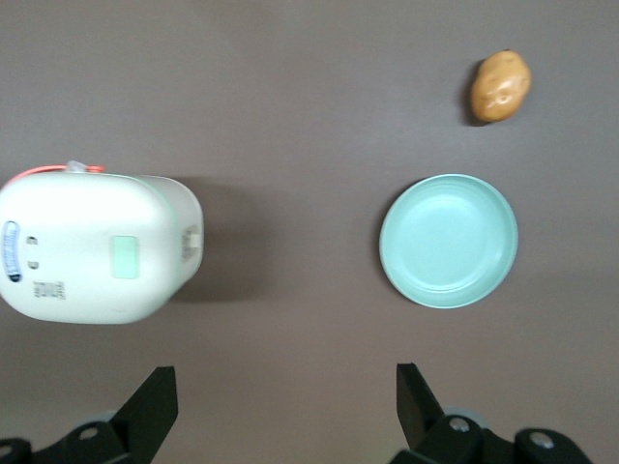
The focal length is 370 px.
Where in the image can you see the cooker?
(92, 246)

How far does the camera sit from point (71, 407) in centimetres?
60.1

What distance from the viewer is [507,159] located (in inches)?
21.48

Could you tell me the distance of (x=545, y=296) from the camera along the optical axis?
22.73 inches

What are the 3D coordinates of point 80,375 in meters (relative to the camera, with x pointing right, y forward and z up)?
(-0.374, 0.592, -0.230)

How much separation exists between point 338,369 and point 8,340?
52.3cm

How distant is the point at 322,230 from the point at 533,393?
43.9cm

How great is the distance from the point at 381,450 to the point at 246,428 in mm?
228

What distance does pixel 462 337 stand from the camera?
23.10 inches

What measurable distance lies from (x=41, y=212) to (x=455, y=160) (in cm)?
51.7

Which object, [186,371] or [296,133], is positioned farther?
[186,371]

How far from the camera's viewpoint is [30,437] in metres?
0.607

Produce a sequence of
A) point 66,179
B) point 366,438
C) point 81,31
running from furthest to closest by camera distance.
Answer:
point 366,438 → point 81,31 → point 66,179

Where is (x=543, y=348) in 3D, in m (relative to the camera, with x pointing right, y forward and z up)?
(0.367, 0.591, -0.185)

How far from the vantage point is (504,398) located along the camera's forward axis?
0.604 m

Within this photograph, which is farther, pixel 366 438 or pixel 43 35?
pixel 366 438

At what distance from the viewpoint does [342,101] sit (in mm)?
532

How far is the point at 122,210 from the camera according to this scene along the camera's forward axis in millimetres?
369
